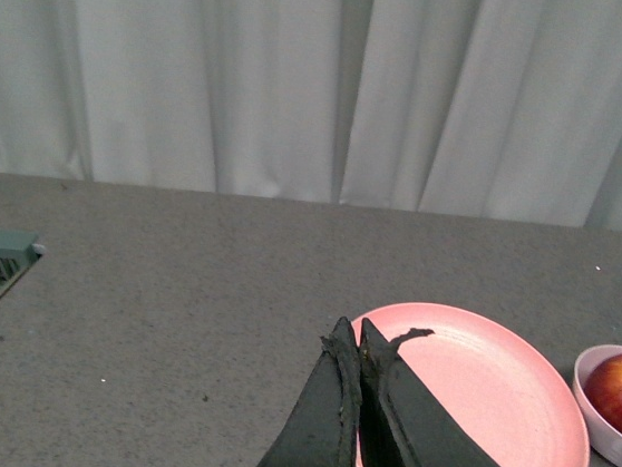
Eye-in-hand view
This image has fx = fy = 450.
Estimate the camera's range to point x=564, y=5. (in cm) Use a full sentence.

The camera is separated from point x=564, y=5 by 54.9 cm.

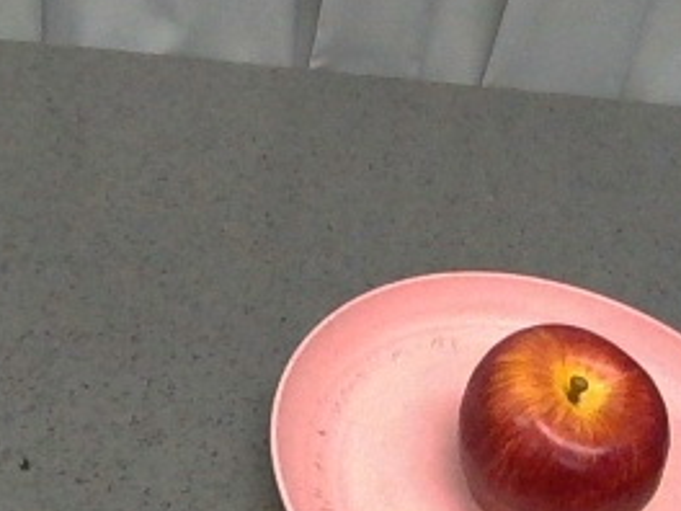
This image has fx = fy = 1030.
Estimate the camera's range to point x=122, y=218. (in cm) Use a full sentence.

The camera is separated from point x=122, y=218 by 58.1 cm.

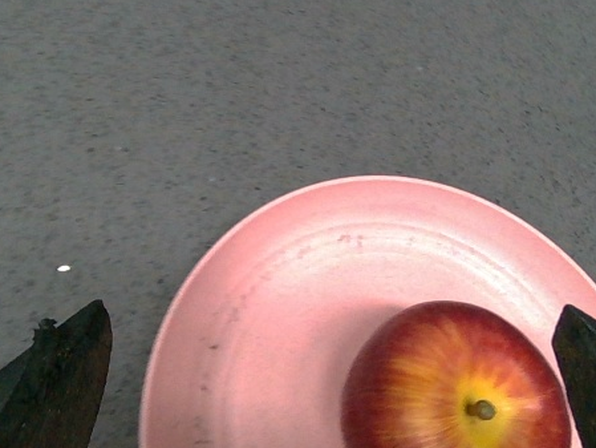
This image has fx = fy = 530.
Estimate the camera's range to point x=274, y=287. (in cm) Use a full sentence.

The camera is separated from point x=274, y=287 by 24.5 cm.

